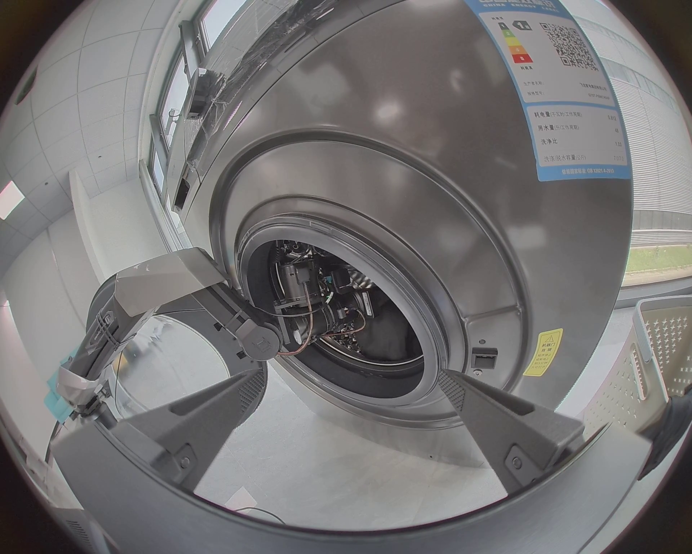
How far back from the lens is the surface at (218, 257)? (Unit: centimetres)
28.9cm
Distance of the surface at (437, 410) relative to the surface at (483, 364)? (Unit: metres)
0.132m
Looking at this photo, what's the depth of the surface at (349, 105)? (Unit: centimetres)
8.2cm
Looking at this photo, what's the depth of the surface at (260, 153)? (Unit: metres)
0.133m
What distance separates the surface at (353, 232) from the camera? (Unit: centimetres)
13.8cm
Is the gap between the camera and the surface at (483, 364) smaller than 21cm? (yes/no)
yes
